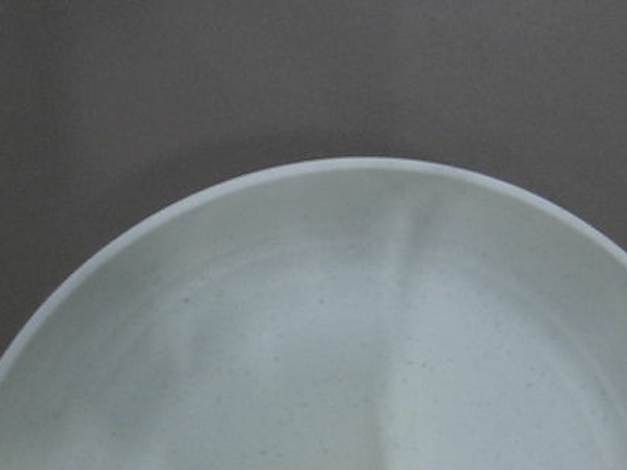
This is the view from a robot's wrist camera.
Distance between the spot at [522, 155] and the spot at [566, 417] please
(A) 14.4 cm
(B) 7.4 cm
B

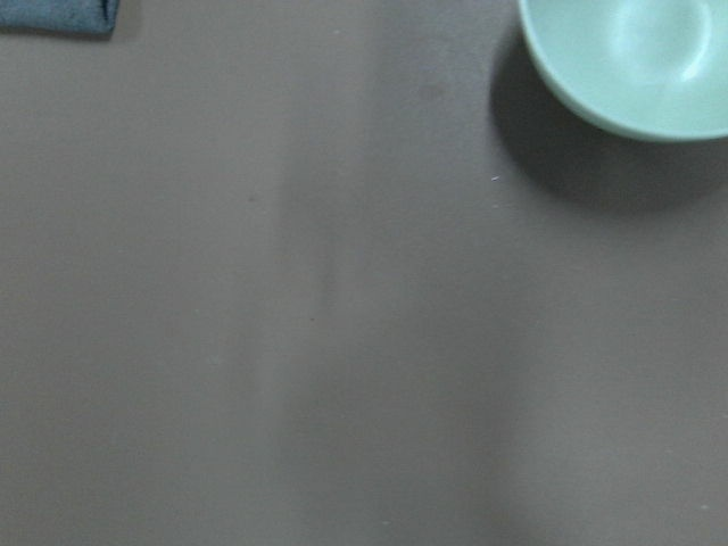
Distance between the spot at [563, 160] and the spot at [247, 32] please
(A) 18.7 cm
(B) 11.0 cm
A

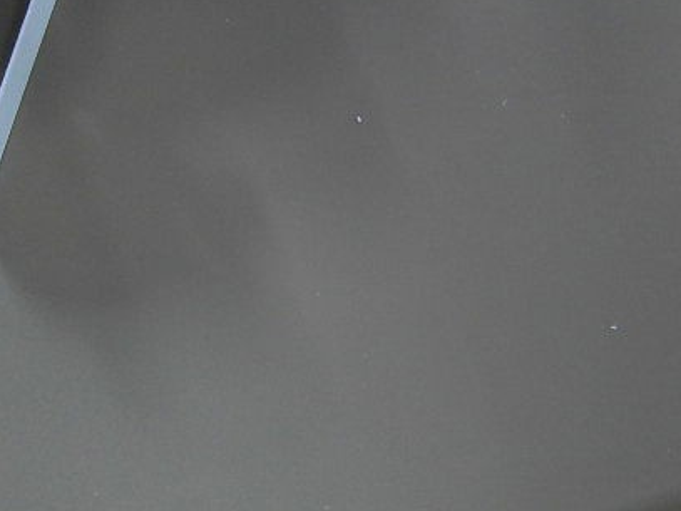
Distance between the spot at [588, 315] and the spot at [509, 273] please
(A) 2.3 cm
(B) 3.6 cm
B

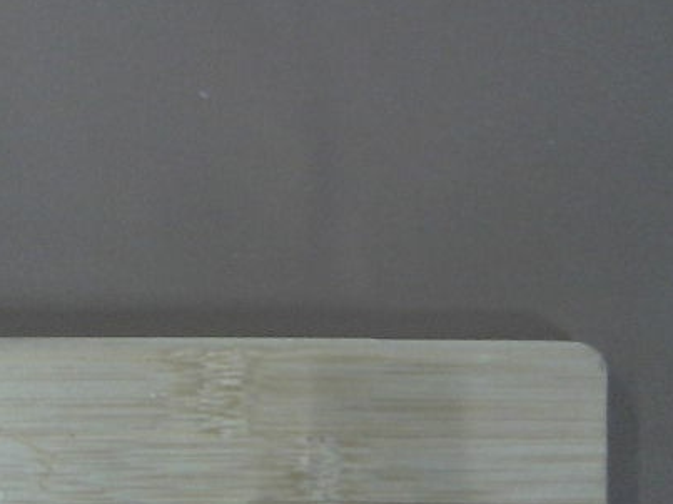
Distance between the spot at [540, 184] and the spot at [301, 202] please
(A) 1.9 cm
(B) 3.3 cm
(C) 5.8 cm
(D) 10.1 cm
C

